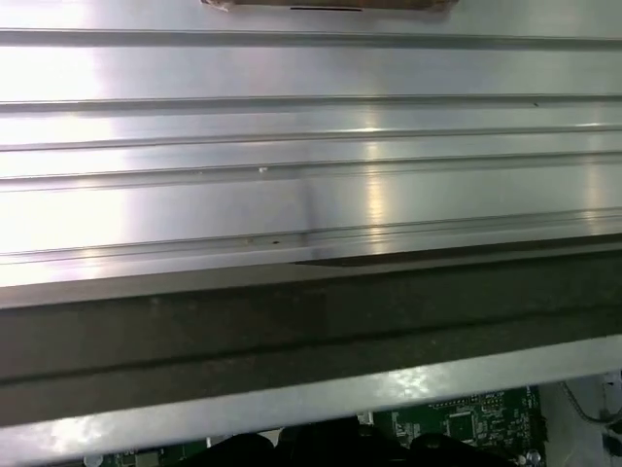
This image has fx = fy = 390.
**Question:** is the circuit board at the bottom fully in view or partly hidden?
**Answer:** partly hidden

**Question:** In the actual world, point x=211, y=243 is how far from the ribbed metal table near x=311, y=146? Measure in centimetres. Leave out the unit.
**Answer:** 8.5

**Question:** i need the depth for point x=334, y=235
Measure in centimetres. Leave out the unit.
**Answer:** 23.7

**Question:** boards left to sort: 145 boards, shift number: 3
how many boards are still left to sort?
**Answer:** there are 145 boards left to sort.

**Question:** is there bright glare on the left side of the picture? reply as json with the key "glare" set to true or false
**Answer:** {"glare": true}

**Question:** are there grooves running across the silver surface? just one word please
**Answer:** yes

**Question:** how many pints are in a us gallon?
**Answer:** 8 pints

